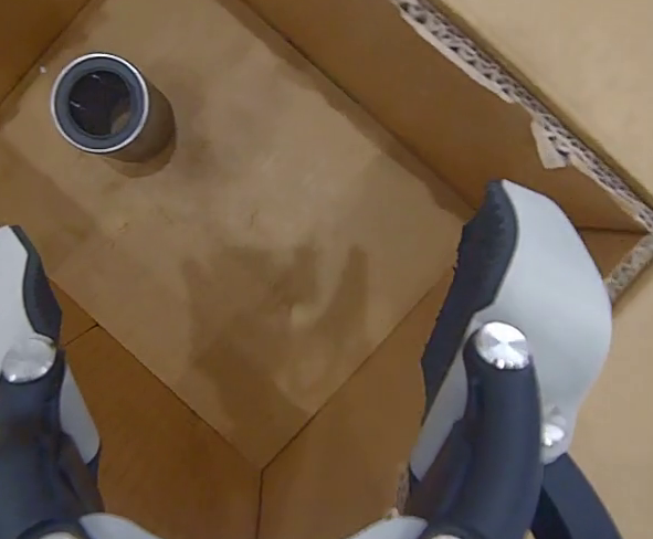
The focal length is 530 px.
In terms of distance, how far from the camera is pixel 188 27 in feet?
1.020

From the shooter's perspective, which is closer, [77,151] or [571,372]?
[571,372]

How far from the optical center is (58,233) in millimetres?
321

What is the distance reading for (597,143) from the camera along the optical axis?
0.183 metres

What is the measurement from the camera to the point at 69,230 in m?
0.321

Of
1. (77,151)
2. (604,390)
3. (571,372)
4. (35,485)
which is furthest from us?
(77,151)

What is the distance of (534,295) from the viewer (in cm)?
9.2

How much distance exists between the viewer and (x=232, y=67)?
0.317m

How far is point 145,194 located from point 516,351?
284 millimetres

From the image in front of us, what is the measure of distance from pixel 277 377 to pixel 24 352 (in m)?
0.266

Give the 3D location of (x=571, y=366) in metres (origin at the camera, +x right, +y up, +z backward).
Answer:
(0.039, -0.016, -0.090)

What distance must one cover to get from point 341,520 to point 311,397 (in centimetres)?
12.5

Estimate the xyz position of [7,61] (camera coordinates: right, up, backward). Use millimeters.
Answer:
(-191, 123, -281)

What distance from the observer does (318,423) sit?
33.4 cm

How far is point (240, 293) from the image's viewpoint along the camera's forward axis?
335 millimetres

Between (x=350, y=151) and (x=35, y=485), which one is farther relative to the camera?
(x=350, y=151)

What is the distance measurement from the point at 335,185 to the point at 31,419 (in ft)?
0.880

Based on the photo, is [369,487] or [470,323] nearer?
[470,323]

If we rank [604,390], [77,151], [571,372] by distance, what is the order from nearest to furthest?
1. [571,372]
2. [604,390]
3. [77,151]

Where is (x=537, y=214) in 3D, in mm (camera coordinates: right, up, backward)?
(39, 10, -101)

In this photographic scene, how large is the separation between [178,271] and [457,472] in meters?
0.280

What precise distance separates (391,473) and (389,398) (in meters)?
0.060

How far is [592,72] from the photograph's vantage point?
17.8 centimetres
